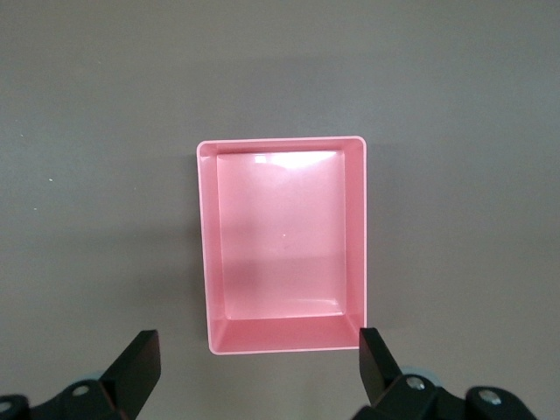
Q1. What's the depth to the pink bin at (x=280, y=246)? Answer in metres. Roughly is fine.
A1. It's roughly 0.60 metres from the lens.

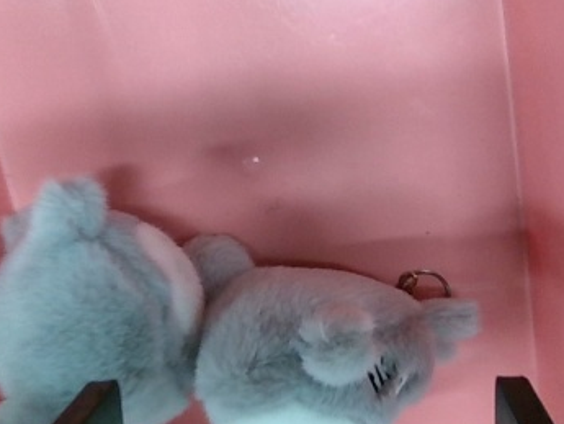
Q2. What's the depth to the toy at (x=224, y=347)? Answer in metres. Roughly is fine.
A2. It's roughly 0.23 metres from the lens.

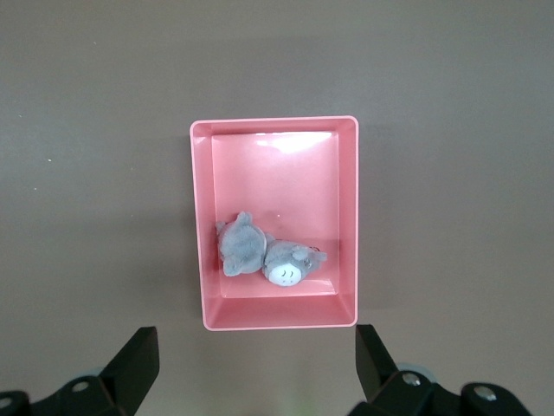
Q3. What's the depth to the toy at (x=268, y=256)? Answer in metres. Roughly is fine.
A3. It's roughly 0.55 metres from the lens.

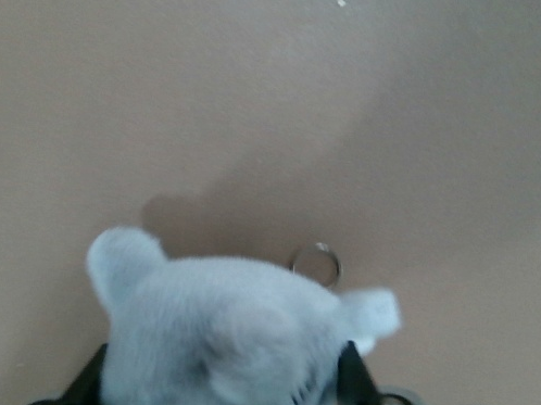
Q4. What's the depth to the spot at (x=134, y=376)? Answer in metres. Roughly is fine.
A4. It's roughly 0.12 metres from the lens.

